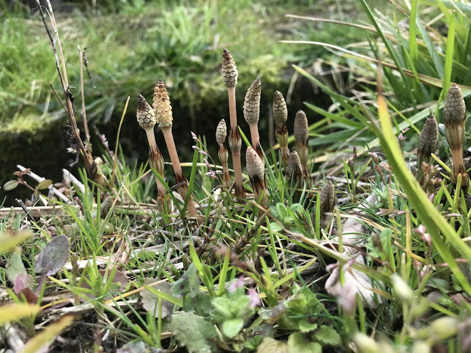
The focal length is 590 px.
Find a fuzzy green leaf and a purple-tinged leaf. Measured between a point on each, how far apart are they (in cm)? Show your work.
Fuzzy green leaf: at (328, 336), depth ≈ 26.7 cm
Purple-tinged leaf: at (18, 273), depth ≈ 29.3 cm
Offset in the image plane ≈ 15.1 cm
Depth offset = 29.3 - 26.7 = 2.6 cm
Total distance = √(offset in the image plane² + depth offset²) = √(15.1² + 2.6²) = 15.3 cm
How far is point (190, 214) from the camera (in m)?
0.36
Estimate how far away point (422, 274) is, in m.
0.28
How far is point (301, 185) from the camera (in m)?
0.37
